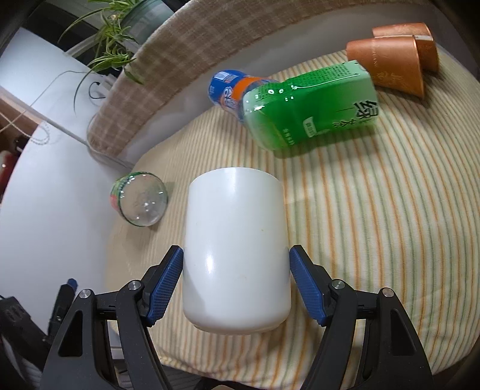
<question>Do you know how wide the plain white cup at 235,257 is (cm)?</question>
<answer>6.3 centimetres</answer>
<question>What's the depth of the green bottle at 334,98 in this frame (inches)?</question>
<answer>4.4 inches</answer>
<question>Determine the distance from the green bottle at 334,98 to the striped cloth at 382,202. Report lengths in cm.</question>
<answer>8.8 centimetres</answer>
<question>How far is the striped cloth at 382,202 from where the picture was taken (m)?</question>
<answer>0.108 metres</answer>
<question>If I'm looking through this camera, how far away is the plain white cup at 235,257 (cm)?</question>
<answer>9.2 centimetres</answer>
